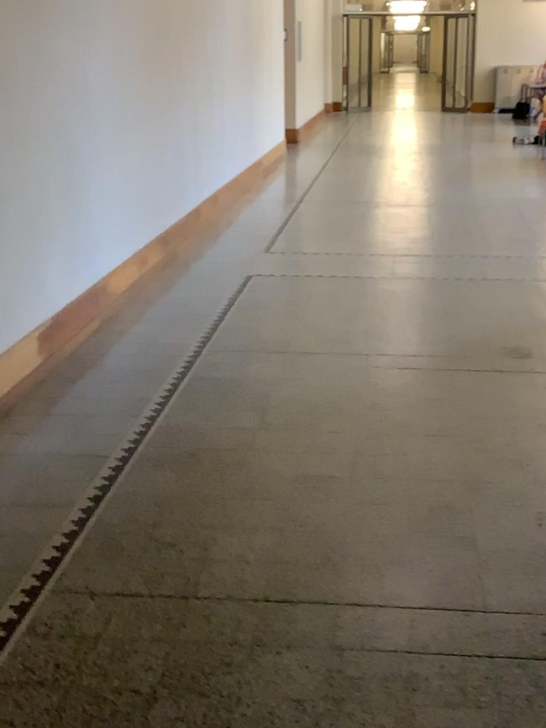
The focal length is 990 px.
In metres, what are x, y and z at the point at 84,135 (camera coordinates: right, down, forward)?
(-0.94, -1.14, 4.89)

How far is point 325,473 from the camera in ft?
11.6

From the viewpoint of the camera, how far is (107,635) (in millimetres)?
2627

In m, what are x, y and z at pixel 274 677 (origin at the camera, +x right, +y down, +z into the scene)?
(0.01, 0.75, 2.46)

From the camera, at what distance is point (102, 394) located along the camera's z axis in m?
4.35

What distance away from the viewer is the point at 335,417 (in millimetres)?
4045

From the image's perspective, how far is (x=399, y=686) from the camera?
7.92ft

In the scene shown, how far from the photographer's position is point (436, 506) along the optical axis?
130 inches

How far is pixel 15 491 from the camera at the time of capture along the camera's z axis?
3.43 metres

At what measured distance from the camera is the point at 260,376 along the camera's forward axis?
4.51 m

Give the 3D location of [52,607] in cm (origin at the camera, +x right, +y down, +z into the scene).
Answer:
(-58, 64, 275)

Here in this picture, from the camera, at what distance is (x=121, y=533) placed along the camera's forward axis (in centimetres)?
313
